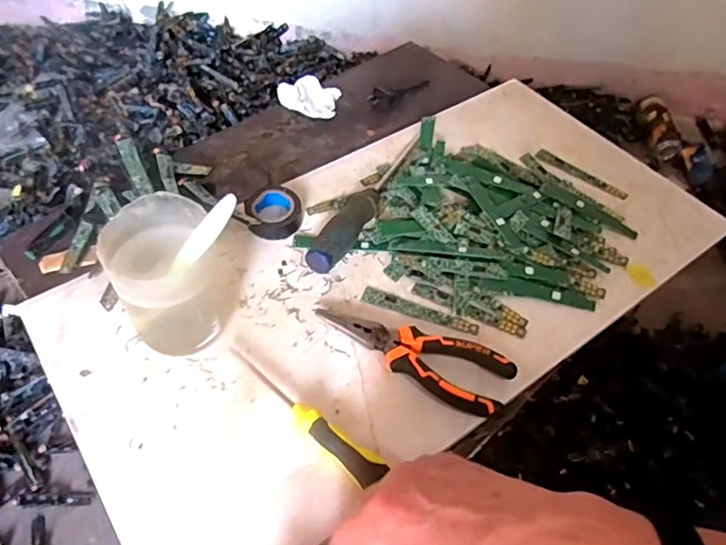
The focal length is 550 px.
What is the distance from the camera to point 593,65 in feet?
4.032

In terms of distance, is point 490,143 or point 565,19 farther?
point 565,19

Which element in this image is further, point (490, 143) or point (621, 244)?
point (490, 143)

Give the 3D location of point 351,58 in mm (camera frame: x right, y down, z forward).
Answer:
(-28, -502, 1301)

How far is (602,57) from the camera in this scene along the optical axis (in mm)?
1213

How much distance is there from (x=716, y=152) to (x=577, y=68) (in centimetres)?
33.0

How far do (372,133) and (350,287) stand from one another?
8.46 inches

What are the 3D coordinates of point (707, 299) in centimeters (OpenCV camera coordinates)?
(60.7, 4.9, 99.0)

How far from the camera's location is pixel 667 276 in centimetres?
49.6

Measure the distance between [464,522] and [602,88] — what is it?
1.199 meters

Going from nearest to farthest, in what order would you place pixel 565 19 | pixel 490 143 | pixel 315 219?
pixel 315 219, pixel 490 143, pixel 565 19

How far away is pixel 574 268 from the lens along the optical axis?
1.615 ft

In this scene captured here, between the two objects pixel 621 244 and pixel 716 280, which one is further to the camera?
pixel 716 280

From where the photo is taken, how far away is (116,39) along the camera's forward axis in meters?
1.276

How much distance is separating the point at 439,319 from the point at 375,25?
98.3 centimetres

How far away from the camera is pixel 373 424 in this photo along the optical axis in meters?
0.397

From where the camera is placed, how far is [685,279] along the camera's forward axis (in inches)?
39.57

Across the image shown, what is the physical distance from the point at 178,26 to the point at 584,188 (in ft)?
3.657

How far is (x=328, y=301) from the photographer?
460 mm

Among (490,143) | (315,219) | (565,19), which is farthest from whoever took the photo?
(565,19)

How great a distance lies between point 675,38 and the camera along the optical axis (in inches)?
45.52

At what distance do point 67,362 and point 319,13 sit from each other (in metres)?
1.085

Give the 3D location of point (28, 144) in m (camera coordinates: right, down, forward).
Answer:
(-0.716, -0.273, 1.146)
